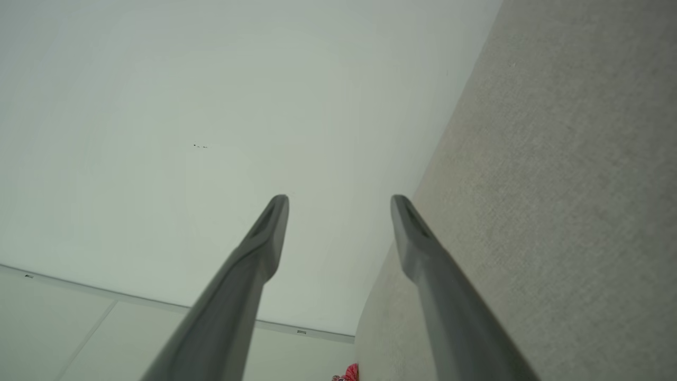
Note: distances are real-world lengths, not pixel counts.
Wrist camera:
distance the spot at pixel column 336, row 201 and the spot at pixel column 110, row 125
61.5 centimetres
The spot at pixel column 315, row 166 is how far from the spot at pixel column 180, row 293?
About 87.3 centimetres apart.
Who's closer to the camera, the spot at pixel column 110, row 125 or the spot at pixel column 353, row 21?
The spot at pixel column 353, row 21, it seems.
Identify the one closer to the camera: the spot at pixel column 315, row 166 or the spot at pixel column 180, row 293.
The spot at pixel column 315, row 166, I think.
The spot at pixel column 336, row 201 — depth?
Roughly 71.4 centimetres.
